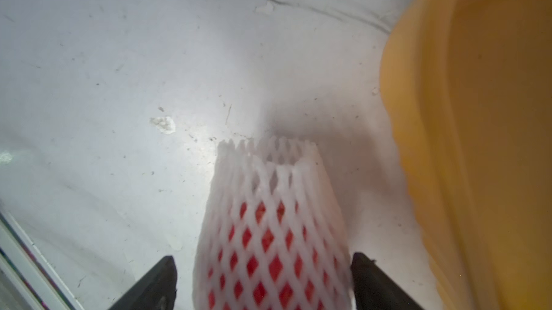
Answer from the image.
> Would the gripper still be short of the yellow tub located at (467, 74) after advancing 90 millimetres in the direction it points? Reply YES or NO.
NO
> right of the claw: the yellow tub? Reply YES or NO.
YES
> in gripper-cam coordinates, is the yellow tub an up move or a down move?
up
